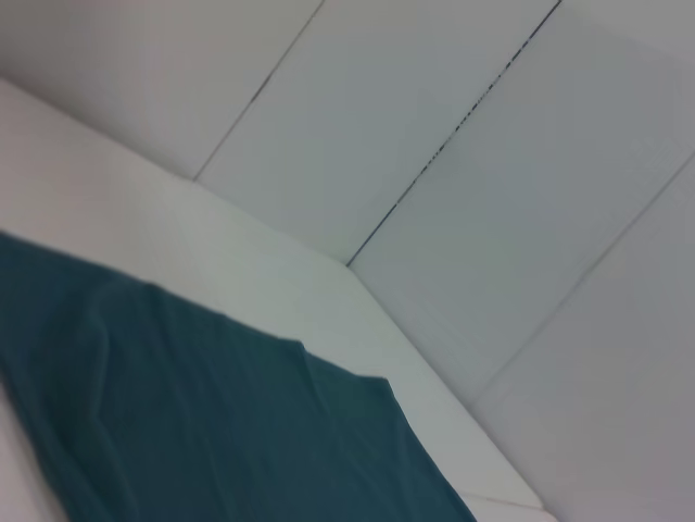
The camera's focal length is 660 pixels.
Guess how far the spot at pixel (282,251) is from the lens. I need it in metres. around 1.065 m
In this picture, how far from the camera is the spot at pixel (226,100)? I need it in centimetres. around 99.4 cm
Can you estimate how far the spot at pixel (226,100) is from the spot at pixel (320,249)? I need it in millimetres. around 357 mm
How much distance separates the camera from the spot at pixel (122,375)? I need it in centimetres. around 47.0 cm
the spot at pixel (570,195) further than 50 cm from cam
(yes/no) yes
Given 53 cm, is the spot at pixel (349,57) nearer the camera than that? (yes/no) no
